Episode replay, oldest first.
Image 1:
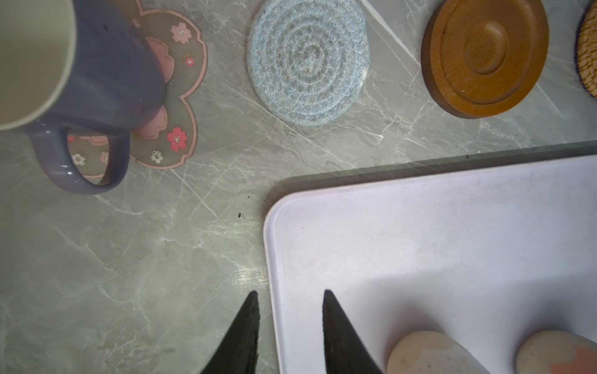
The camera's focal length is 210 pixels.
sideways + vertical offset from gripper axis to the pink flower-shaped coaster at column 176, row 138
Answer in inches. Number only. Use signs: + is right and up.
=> -3.8, 1.5
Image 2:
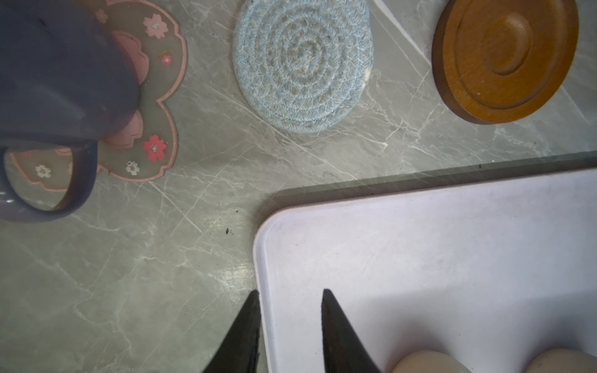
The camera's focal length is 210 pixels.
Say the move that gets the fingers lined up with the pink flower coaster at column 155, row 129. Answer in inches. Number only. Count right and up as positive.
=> -4.0, 2.0
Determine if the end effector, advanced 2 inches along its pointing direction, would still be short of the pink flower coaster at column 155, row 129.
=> Yes
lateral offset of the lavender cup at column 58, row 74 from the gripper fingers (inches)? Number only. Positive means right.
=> -4.0
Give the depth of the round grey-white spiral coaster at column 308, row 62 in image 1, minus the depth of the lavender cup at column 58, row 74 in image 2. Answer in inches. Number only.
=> 3.4
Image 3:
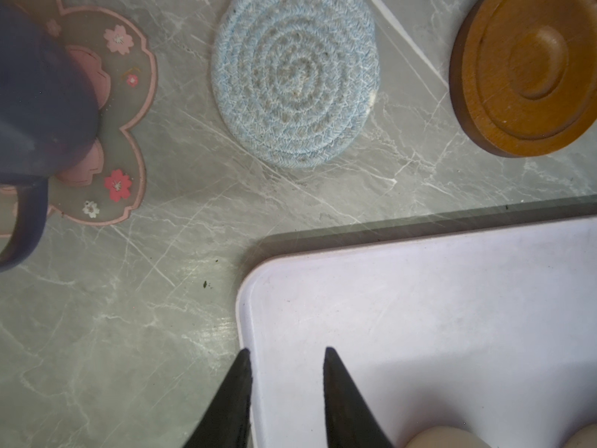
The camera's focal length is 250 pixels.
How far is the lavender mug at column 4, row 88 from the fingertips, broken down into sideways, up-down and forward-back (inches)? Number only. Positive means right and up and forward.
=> -4.1, 3.4, 1.7
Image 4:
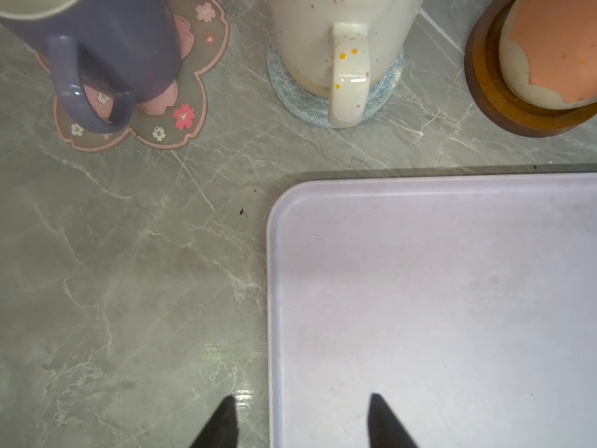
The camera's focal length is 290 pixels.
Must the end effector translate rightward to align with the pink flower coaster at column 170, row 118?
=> No
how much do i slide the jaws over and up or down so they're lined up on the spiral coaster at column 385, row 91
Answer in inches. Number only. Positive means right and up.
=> 2.6, 3.6
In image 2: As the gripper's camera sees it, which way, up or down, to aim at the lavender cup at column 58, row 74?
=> up
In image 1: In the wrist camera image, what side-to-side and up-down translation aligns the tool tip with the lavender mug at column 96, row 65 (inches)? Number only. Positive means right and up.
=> -3.7, 3.6
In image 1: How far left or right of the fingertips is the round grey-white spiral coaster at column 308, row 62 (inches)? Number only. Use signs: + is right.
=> 0.7
